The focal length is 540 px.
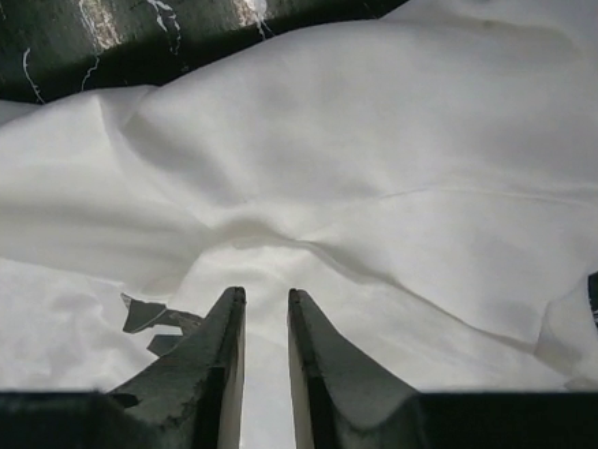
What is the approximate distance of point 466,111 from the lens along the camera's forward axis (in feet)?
0.562

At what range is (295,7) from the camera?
0.588 ft

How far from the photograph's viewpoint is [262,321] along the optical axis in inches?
9.64

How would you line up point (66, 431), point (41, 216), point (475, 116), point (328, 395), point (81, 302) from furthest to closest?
point (81, 302) → point (41, 216) → point (475, 116) → point (328, 395) → point (66, 431)

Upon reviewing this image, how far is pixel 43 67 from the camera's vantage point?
0.220 meters

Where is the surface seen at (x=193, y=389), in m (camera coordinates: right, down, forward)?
(-0.016, 0.025, 0.079)

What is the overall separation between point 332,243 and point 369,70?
0.076 meters

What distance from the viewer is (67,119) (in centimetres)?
19.4

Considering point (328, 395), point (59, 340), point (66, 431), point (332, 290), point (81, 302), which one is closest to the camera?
point (66, 431)

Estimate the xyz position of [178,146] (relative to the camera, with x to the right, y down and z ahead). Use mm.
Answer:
(-44, -28, 192)

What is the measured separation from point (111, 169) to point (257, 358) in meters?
0.146

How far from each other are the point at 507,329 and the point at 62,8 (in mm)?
225

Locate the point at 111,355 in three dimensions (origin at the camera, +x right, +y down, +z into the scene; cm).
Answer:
(-12.5, 8.7, 34.7)

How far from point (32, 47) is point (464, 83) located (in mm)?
170

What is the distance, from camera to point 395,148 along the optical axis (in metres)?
0.189

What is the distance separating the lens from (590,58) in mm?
143

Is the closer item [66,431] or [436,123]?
[66,431]

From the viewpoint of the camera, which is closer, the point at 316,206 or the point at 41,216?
the point at 316,206

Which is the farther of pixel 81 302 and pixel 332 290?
pixel 81 302

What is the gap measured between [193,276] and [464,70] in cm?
13.6

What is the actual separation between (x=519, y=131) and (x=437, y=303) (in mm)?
94

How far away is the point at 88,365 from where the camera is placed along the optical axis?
35.9 cm

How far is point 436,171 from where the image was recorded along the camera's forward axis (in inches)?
7.52
